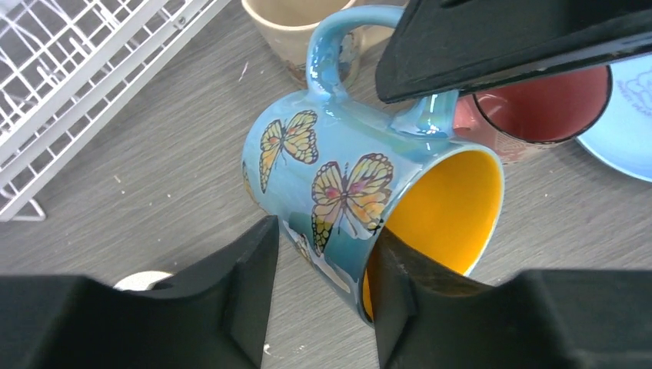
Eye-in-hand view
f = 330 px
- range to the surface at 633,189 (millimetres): 307
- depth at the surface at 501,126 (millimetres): 292
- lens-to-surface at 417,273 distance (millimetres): 82
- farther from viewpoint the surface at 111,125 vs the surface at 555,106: surface at 111,125
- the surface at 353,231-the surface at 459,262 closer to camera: surface at 353,231
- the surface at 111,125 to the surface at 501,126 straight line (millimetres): 412
